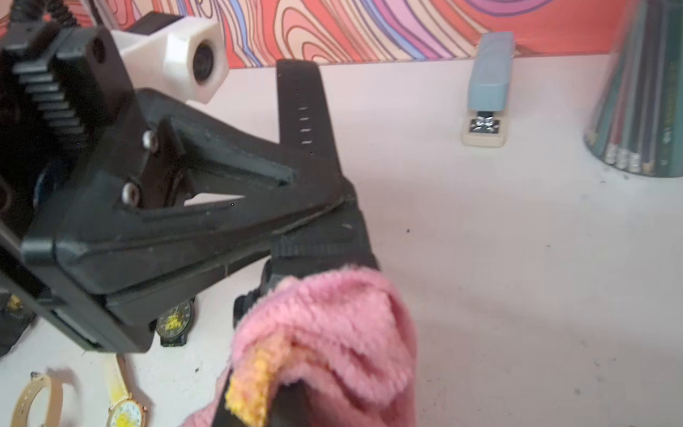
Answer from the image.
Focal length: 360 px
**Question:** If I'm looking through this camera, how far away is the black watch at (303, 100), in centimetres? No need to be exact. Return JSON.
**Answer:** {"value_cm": 15}

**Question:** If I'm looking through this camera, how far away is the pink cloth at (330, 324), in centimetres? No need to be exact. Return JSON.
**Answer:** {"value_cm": 9}

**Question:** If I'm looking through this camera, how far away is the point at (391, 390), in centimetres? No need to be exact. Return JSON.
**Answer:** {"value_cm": 9}

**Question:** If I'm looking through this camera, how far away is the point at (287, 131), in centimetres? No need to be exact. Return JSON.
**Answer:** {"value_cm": 14}

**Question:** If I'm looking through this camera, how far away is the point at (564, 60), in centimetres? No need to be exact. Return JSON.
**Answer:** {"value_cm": 47}

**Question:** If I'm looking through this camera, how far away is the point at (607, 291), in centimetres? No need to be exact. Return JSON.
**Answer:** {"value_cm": 31}

